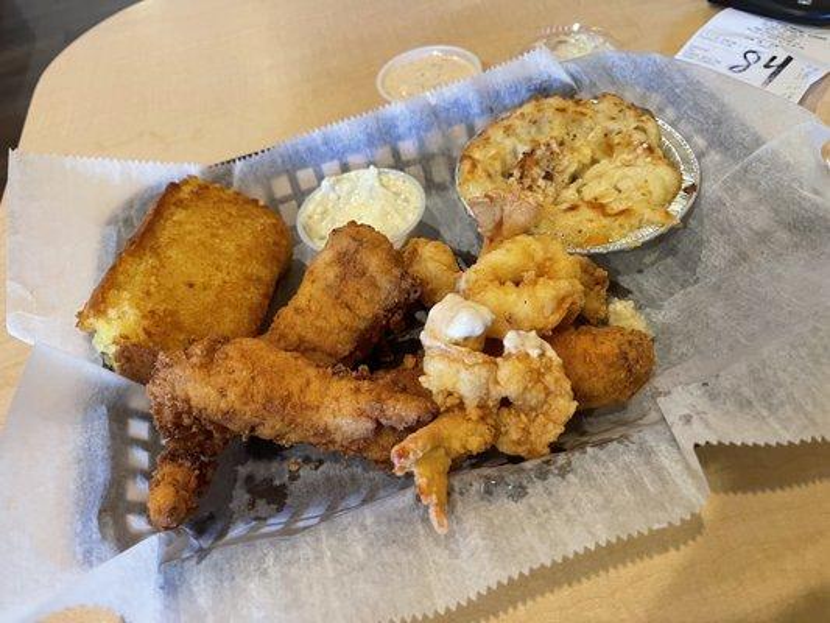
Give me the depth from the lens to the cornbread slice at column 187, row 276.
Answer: 18.5 in or so.
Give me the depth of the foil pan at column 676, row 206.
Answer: 18.8 in or so.
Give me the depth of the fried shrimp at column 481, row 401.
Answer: 16.0 in or so.
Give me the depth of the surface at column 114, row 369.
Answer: 17.9 in or so.
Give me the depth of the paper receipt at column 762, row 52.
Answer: 22.3 in or so.
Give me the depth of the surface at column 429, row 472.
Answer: 15.3 in or so.
